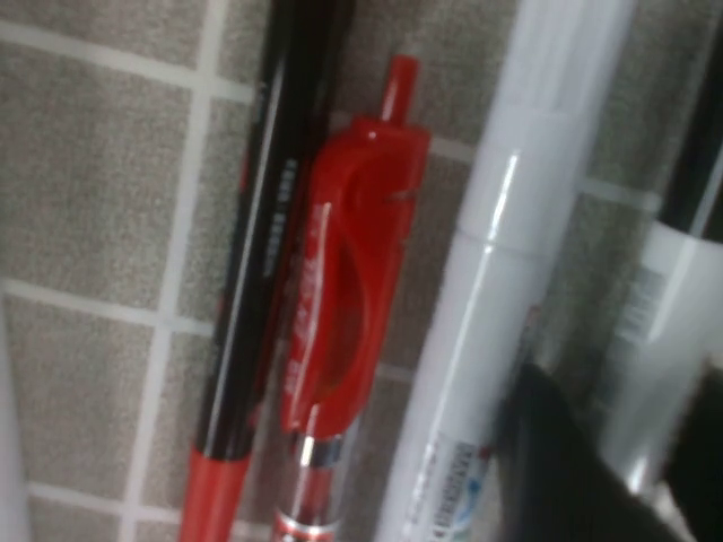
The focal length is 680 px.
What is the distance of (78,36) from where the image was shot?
10.4 cm

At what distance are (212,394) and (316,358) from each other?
0.060ft

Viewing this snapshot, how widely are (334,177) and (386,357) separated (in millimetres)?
38

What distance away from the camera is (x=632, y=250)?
117 millimetres

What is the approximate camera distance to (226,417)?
111 mm

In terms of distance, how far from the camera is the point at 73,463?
129mm

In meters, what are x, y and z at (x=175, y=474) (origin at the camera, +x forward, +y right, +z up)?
(0.130, -0.034, -0.037)

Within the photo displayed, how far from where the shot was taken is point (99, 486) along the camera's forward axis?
131 mm

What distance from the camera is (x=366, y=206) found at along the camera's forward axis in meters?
0.10

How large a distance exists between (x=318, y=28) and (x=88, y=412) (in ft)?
0.26

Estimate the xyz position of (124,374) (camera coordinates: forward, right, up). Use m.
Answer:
(0.123, -0.041, -0.017)

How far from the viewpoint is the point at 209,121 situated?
10.7cm

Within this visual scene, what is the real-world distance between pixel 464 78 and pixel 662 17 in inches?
1.26

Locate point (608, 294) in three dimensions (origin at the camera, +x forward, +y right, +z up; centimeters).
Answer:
(12.0, 4.5, -0.3)

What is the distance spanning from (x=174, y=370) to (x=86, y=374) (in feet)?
0.05

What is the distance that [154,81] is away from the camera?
10.5 centimetres

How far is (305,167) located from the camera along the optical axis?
98 mm

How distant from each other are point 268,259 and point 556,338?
55mm

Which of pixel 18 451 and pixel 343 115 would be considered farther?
pixel 18 451

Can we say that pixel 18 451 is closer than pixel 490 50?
No

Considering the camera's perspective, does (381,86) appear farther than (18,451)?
No
